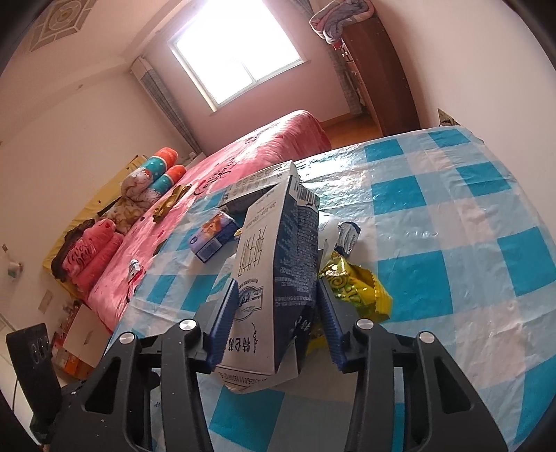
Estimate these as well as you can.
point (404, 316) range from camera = 119 millimetres
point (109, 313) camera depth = 661 millimetres
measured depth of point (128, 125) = 2133 millimetres
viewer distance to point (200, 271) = 277 millimetres
